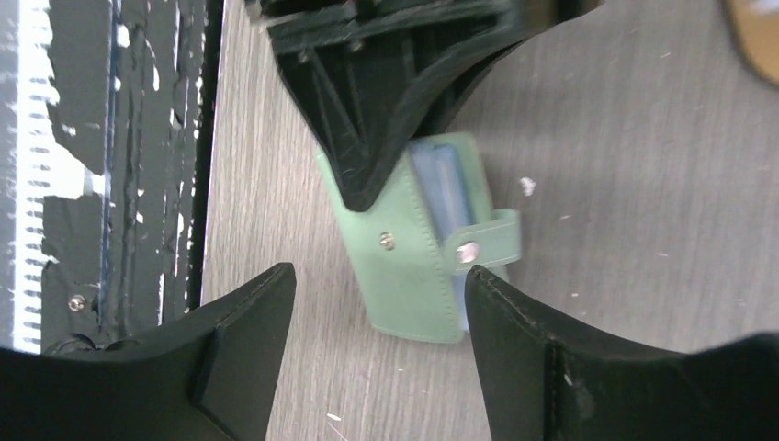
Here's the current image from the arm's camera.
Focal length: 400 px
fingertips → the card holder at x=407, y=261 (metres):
0.035
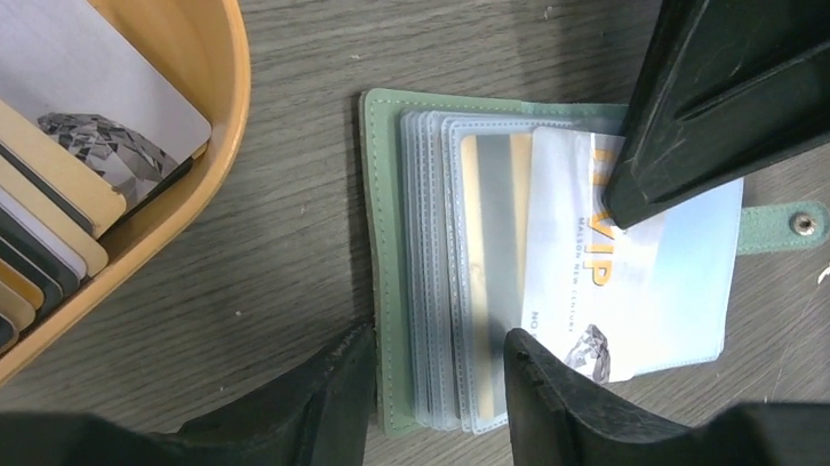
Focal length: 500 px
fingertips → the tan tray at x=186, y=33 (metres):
0.099
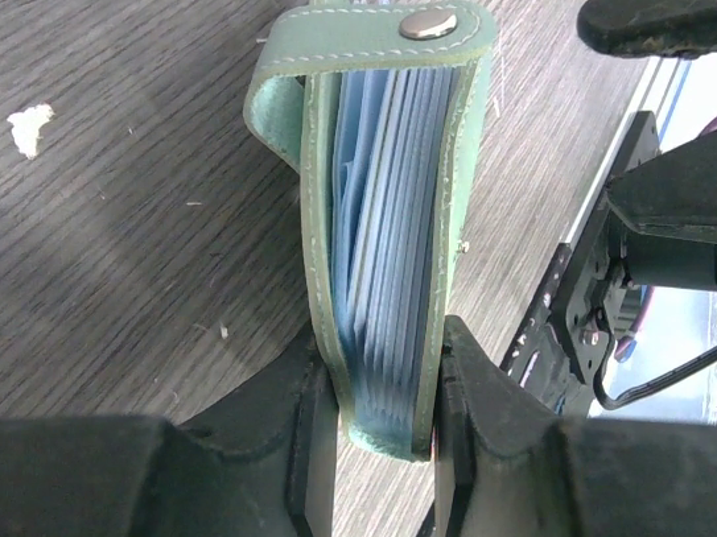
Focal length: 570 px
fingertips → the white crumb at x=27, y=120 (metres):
0.090
